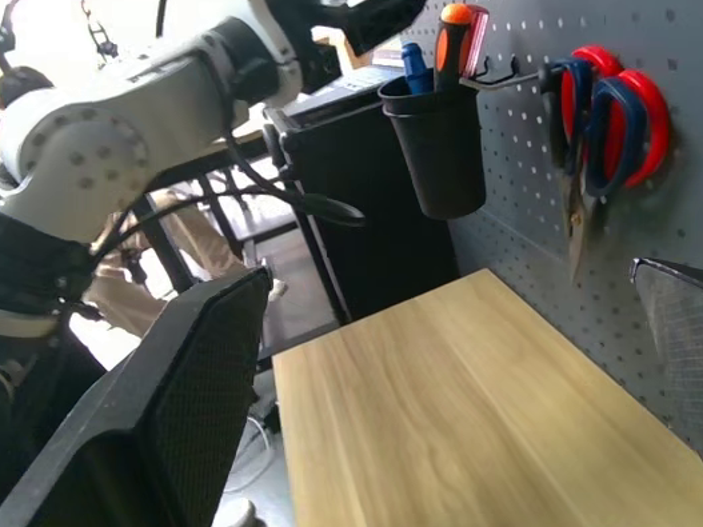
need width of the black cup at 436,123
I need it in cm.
6.4 centimetres
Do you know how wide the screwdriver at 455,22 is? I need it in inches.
1.0 inches
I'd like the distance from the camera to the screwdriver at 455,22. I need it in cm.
37.6 centimetres
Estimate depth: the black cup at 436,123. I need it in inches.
15.8 inches
